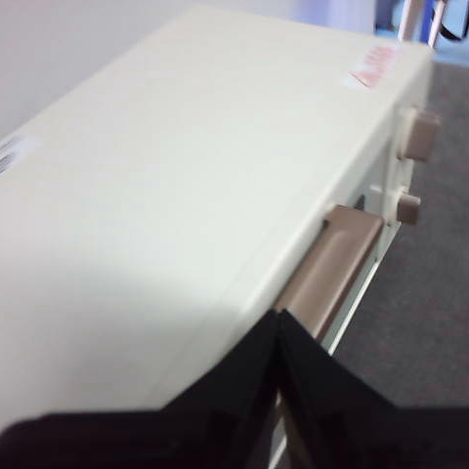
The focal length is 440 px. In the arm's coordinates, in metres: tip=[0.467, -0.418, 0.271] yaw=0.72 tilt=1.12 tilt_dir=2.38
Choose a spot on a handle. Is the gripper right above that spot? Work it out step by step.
Handle: at (332, 264)
Going straight down, the gripper lands at: (302, 403)
Offset right in the image ~ 0.016 m
Offset up in the image ~ 0.067 m
Image right, in the arm's axes = (cos(yaw), sin(yaw)) = (cos(0.72), sin(0.72)) = (0.752, 0.659)
Image up, in the arm's axes = (-sin(yaw), cos(yaw)) = (-0.659, 0.752)
Move = offset right * image right + offset up * image up = 0.016 * (0.752, 0.659) + 0.067 * (-0.659, 0.752) = (-0.032, 0.061) m
Goal = tip + move = (0.467, -0.418) + (-0.032, 0.061) = (0.435, -0.357) m
Length of the move = sqrt((-0.032)**2 + 0.061**2) = 0.069 m
Lined up (within 0.02 m)? 0.069 >= 0.02, so no
